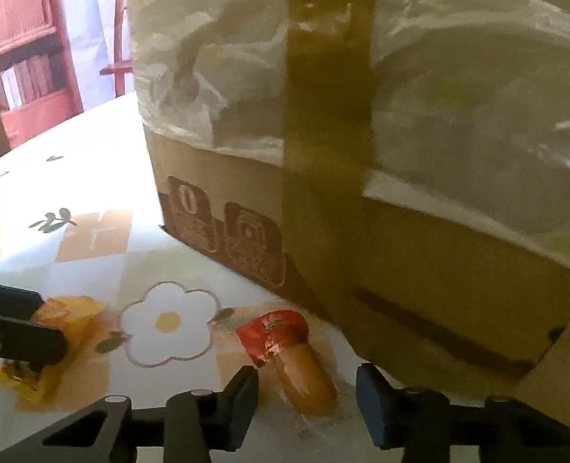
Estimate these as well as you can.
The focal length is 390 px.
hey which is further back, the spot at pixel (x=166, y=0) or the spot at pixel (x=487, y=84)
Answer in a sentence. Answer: It would be the spot at pixel (x=166, y=0).
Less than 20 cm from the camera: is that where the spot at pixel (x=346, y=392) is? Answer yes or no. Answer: Yes.
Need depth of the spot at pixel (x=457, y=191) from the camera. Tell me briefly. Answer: About 10.9 cm.
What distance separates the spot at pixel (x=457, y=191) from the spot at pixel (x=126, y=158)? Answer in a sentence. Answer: It comes to 31.2 cm.
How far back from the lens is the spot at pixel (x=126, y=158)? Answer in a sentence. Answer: It's 34.3 cm away.
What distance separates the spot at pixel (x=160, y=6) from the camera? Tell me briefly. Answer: Roughly 14.1 cm from the viewpoint.
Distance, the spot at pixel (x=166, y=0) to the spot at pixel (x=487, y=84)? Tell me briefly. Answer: About 12.6 cm.
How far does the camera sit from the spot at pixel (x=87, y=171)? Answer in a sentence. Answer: It's 33.0 cm away.
